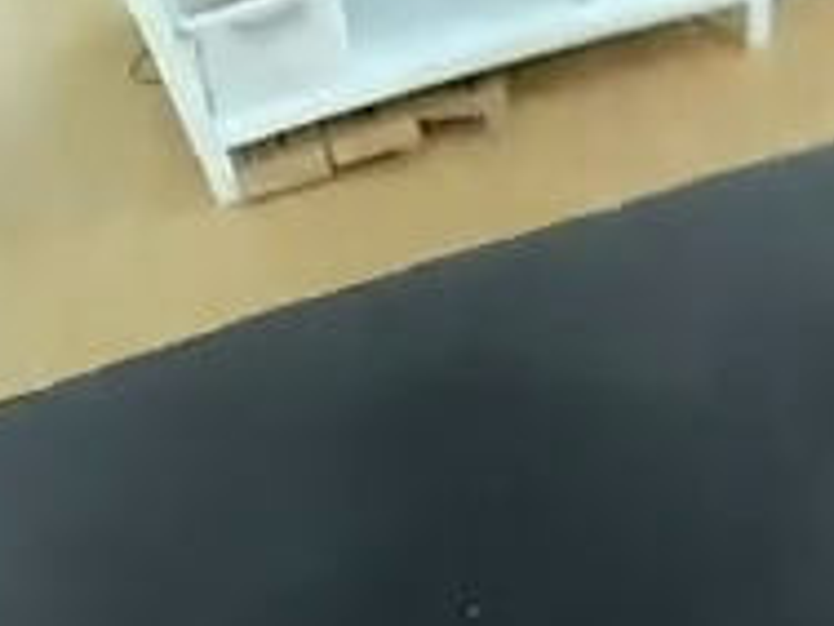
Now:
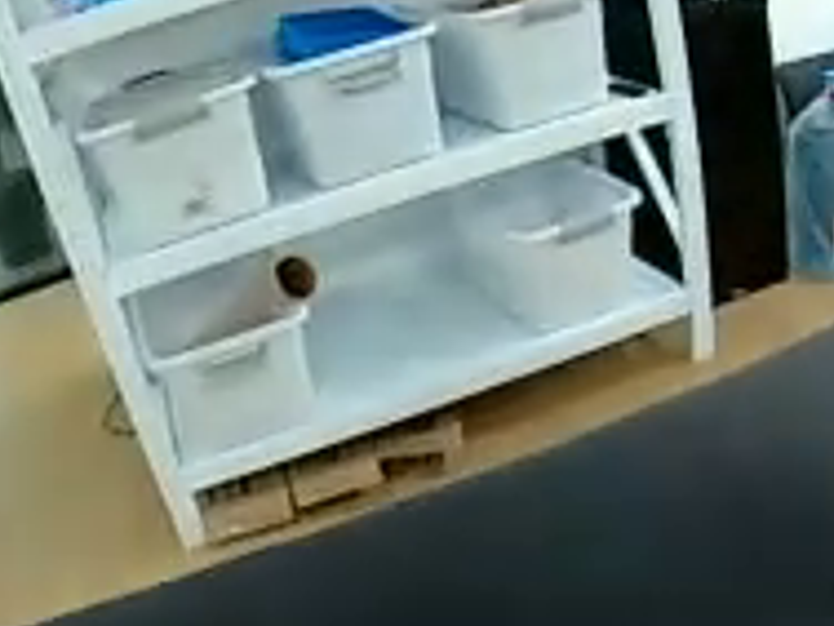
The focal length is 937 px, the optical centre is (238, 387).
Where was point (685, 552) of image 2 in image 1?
[733, 367]
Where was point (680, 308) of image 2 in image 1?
out of view
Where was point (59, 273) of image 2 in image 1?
out of view
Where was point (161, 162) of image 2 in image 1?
out of view
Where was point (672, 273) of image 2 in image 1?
out of view
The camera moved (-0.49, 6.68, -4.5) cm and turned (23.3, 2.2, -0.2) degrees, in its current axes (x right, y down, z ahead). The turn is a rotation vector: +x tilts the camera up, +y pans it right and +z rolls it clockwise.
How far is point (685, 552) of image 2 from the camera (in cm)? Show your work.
In image 1: (733, 367)
Lens distortion: too large to triangulate
Depth ~ 41.0 cm
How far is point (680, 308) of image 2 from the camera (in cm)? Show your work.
In image 1: out of view, so can't triangulate
Depth ~ 173.7 cm
